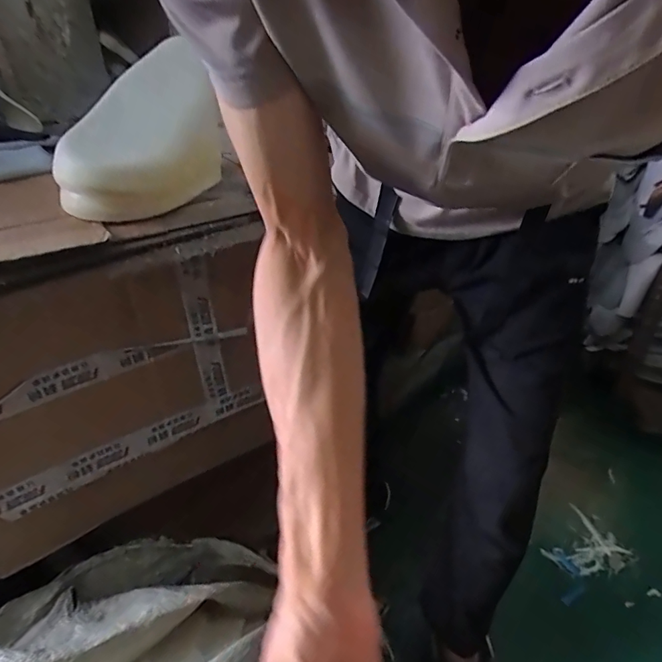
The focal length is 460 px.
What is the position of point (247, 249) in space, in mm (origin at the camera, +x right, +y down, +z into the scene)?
(-132, -129, 723)

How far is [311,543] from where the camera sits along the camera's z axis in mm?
300

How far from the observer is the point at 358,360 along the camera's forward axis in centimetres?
35.7

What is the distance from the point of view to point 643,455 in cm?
116.7

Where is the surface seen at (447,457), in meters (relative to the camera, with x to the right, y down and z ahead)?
(0.342, 0.373, 1.341)

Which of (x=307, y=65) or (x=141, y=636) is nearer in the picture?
(x=307, y=65)

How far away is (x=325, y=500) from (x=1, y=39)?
1302 millimetres

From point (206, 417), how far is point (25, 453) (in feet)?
0.863

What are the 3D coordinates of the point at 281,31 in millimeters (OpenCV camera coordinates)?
(-27, -164, 249)

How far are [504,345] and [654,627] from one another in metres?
0.853

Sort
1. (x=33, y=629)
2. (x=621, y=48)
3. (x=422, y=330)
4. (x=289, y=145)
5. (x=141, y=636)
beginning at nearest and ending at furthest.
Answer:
(x=621, y=48) → (x=289, y=145) → (x=141, y=636) → (x=33, y=629) → (x=422, y=330)

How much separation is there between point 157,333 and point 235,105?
50.7cm

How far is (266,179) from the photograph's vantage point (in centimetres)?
30.4

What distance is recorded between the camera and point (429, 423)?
1.416m

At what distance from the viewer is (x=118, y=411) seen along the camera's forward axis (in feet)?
2.323

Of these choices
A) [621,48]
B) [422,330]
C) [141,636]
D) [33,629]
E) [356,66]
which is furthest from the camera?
[422,330]

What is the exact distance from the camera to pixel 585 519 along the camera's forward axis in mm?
1115

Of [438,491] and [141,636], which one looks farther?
[438,491]

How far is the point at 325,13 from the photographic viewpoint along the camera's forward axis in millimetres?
236

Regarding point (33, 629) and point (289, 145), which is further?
point (33, 629)

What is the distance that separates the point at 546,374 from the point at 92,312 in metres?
0.575

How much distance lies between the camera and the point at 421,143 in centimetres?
28.2

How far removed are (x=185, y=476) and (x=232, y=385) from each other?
0.610ft
